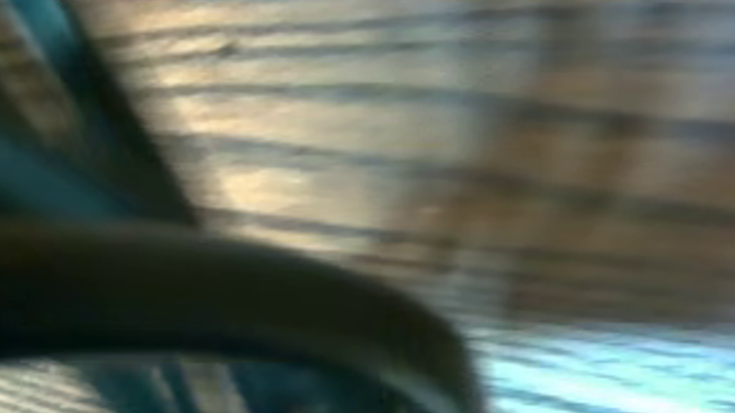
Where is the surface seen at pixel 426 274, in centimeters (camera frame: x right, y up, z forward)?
(0.8, -0.9, 11.4)

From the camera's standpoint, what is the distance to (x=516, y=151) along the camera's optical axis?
0.105m

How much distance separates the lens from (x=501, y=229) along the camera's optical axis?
0.357 ft

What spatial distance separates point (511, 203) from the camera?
107mm

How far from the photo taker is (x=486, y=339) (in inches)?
4.51

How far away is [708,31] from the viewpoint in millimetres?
94

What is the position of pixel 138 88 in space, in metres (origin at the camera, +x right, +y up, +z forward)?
(-0.035, 0.018, 0.122)

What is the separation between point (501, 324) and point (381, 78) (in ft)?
0.119

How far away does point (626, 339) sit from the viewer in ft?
0.353

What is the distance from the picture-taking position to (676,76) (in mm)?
96

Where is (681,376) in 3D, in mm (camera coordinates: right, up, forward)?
(38, -21, 107)

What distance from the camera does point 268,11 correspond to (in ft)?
0.362

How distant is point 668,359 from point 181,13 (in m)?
0.079

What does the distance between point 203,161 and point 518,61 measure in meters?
0.048

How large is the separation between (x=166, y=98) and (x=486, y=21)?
4.8cm

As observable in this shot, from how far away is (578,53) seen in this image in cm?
9.9
